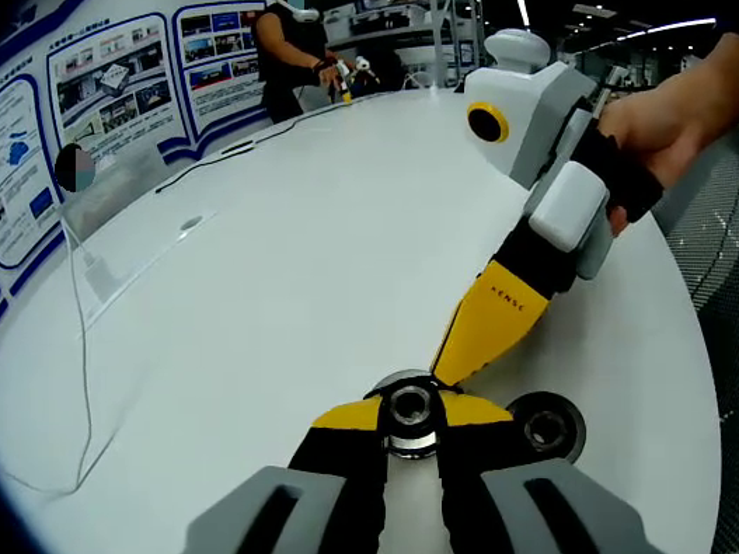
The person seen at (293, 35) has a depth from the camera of 104.4 cm.
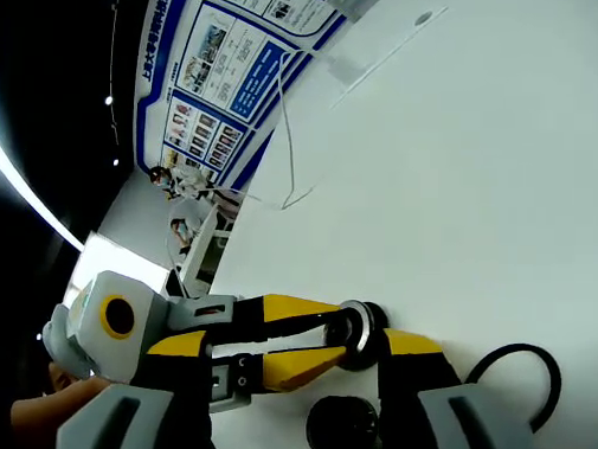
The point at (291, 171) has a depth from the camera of 45.7 cm.
